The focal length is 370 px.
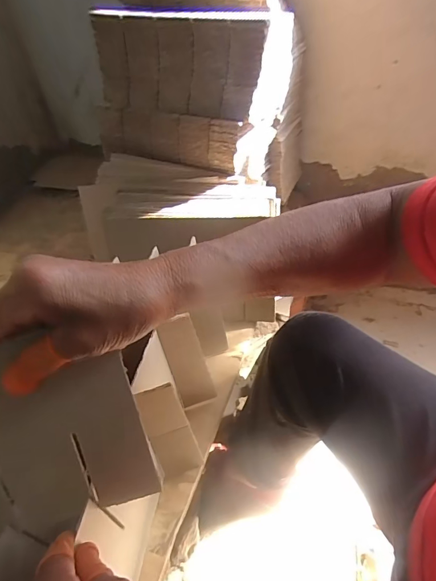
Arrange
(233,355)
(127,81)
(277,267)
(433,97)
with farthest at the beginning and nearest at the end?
(433,97) > (127,81) > (233,355) > (277,267)

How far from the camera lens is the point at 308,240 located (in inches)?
11.05

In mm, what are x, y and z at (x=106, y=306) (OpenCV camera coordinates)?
(-62, 14, 216)

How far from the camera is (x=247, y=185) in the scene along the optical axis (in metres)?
0.655

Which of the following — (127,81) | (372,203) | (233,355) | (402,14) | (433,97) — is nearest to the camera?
(372,203)

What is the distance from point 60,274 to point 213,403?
375mm

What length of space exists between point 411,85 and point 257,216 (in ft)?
1.830

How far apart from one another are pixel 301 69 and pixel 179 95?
0.341 meters

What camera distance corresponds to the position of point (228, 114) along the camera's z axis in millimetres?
625

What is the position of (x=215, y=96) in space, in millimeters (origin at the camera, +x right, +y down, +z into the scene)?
(1, -285, 626)

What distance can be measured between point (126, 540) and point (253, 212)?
0.479 meters

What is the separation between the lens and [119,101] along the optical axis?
70.0 centimetres

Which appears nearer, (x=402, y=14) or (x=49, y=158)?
(x=402, y=14)

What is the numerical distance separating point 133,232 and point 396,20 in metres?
0.665

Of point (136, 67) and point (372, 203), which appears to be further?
point (136, 67)

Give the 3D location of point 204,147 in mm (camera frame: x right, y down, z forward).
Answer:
(-18, -224, 665)

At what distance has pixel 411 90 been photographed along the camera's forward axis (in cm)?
87.7

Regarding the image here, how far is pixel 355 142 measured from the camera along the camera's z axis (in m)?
0.958

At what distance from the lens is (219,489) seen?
0.692 m

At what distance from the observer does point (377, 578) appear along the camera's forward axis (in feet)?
1.861

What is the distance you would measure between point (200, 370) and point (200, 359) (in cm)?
1.7

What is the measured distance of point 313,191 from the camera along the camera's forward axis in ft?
3.457

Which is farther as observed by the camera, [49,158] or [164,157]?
[49,158]
